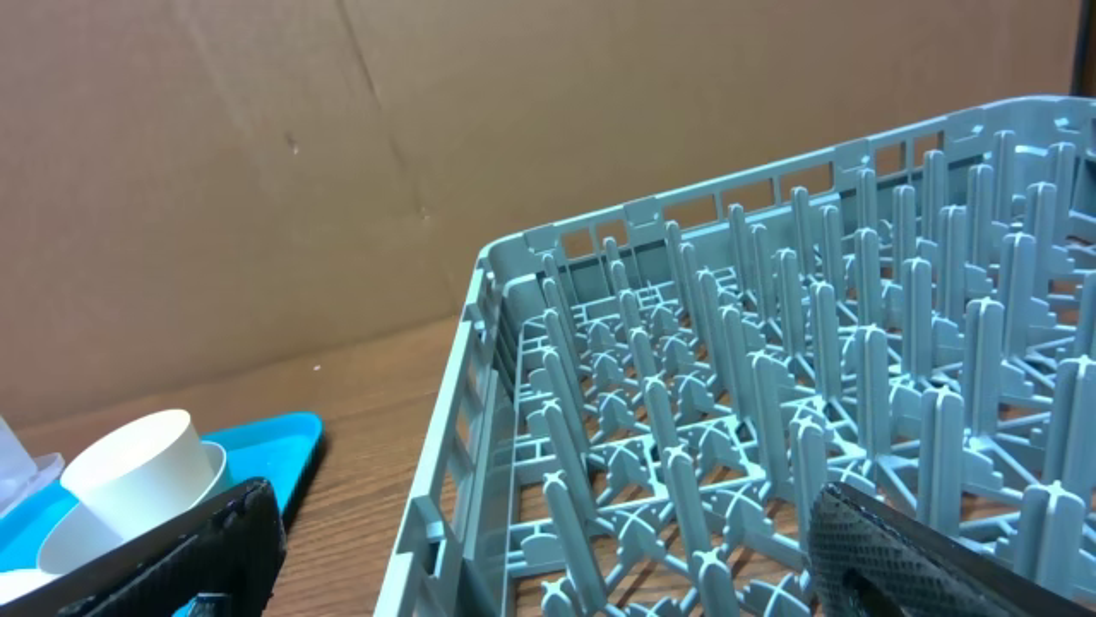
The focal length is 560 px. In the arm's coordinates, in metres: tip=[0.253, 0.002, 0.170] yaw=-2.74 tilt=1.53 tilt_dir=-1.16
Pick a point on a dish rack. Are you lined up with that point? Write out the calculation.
Dish rack: pixel (773, 427)
Going straight down, the gripper lands: below the image
Error right in the image ≈ 0.084 m
Error up in the image ≈ 0.161 m
Image right, in the arm's axes = (cos(yaw), sin(yaw)) = (cos(-2.74), sin(-2.74)) = (-0.920, -0.391)
Image up, in the arm's axes = (-sin(yaw), cos(yaw)) = (0.391, -0.920)
Move = error right × image right + error up × image up = 0.084 × (-0.920, -0.391) + 0.161 × (0.391, -0.920) = (-0.014, -0.181) m
Goal = tip + move = (0.253, 0.002) + (-0.014, -0.181) = (0.239, -0.179) m
Distance to move = √((-0.014)² + (-0.181)²) = 0.182 m
Lined up (within 0.02 m)? 0.182 ≥ 0.02, so no
